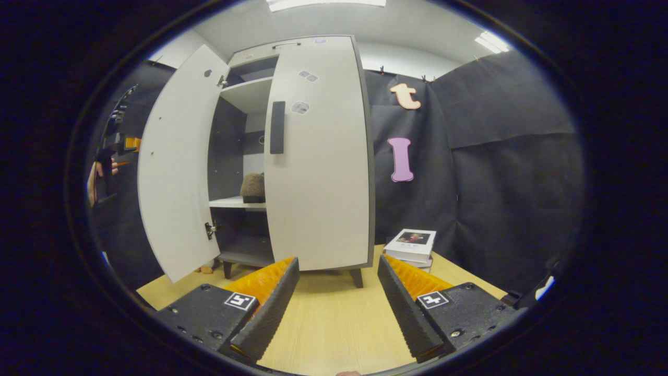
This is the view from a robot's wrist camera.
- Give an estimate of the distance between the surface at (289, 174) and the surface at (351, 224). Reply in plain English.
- The real-world distance between the surface at (289, 174) and the surface at (351, 224) is approximately 20.4cm.
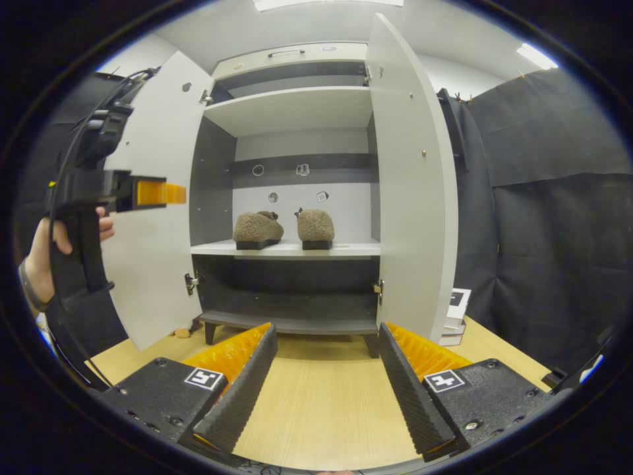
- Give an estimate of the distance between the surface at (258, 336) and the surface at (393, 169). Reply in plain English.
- The real-world distance between the surface at (258, 336) and the surface at (393, 169) is approximately 31.8cm.
